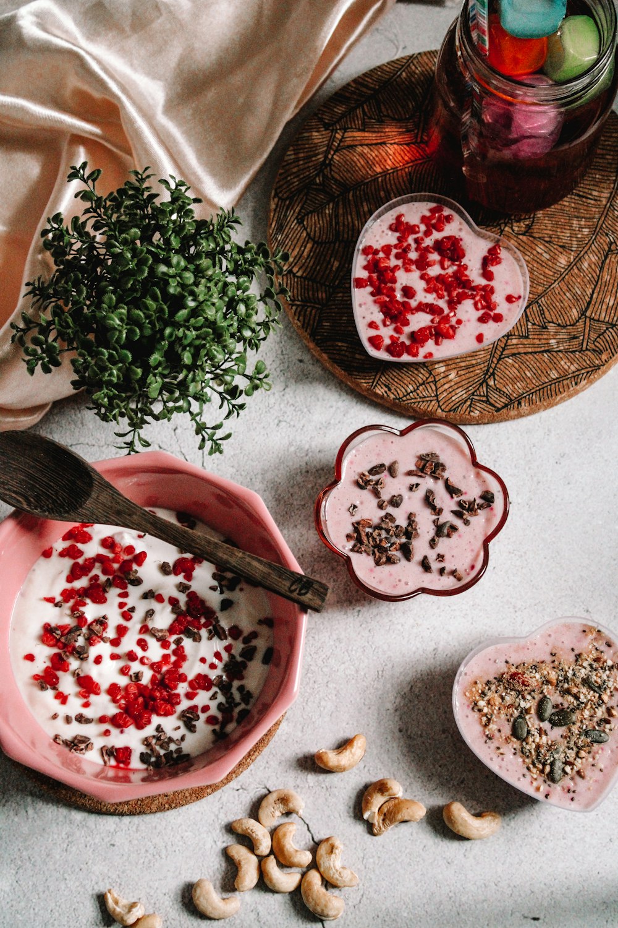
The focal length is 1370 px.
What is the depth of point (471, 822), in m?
0.74
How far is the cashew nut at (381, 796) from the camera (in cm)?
74.2
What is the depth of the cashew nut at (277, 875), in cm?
73.3
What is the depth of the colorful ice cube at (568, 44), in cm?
70.2
